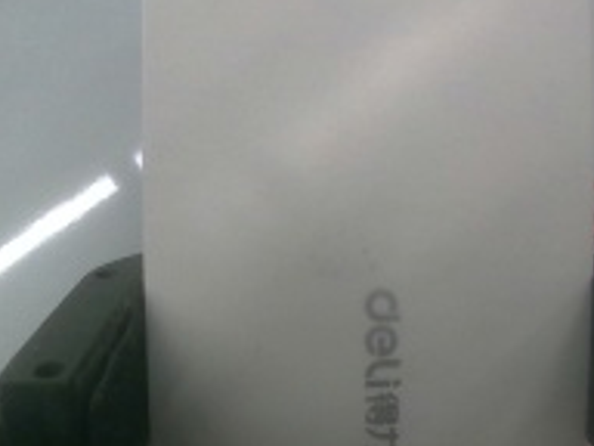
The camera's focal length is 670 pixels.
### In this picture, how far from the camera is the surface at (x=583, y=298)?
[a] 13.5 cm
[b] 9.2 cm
b

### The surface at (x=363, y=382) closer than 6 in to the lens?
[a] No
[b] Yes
b

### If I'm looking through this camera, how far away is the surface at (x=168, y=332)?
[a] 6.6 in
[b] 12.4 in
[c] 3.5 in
c

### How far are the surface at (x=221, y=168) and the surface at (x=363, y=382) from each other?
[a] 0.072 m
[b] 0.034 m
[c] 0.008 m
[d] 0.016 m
b

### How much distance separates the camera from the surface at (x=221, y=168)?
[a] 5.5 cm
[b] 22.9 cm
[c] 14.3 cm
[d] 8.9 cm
d

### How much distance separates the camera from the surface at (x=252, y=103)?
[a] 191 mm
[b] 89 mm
b

